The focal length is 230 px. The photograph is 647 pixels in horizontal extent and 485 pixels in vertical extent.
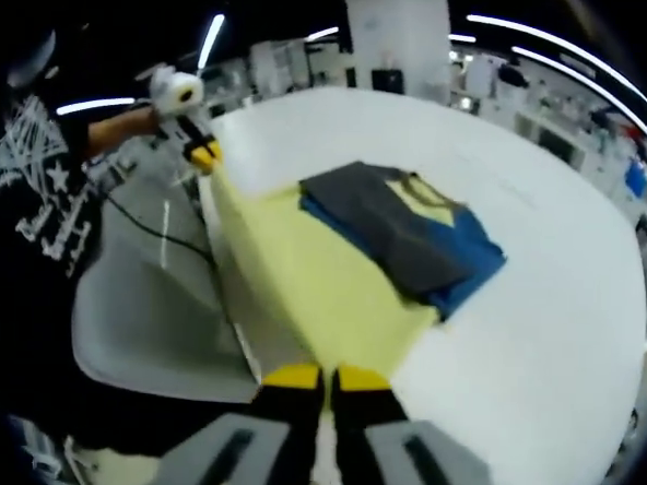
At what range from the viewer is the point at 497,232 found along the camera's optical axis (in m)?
0.28

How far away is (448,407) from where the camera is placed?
14.2 centimetres

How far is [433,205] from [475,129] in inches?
25.40

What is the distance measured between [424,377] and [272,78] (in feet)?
20.43

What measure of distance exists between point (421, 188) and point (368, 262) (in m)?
0.20

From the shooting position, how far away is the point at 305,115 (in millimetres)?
888

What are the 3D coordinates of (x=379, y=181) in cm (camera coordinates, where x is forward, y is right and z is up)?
(39.1, 10.0, 10.9)

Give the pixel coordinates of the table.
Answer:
(532, 302)

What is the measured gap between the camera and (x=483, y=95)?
1540 millimetres

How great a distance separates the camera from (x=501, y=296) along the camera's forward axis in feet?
0.69

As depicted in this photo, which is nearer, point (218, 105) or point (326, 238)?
point (326, 238)

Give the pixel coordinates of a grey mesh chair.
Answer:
(150,312)

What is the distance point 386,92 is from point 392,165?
97.24 inches

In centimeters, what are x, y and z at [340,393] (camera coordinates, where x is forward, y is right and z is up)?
(7.7, 0.7, -6.0)

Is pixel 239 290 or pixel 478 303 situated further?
pixel 239 290

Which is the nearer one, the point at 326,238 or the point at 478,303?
the point at 478,303

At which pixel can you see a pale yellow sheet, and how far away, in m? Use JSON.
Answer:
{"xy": [314, 285], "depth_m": 0.257}

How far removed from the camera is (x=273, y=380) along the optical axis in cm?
8.5

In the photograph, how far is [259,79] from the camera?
441.7cm

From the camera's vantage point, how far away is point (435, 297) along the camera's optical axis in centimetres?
22.1
